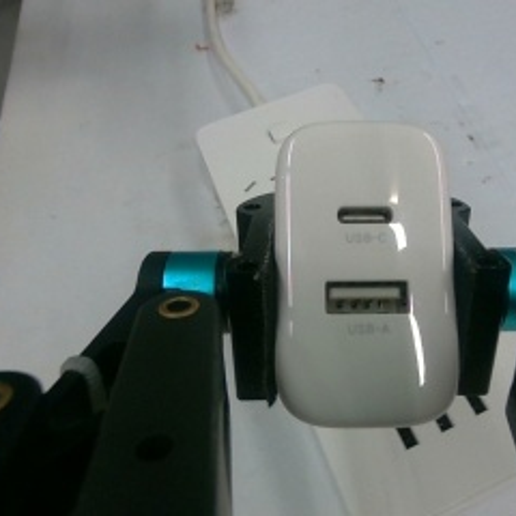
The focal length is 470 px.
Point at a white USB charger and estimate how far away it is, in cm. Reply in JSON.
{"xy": [362, 276], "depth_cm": 9.0}
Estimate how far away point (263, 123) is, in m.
0.253
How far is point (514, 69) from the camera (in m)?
0.306
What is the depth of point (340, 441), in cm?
16.5
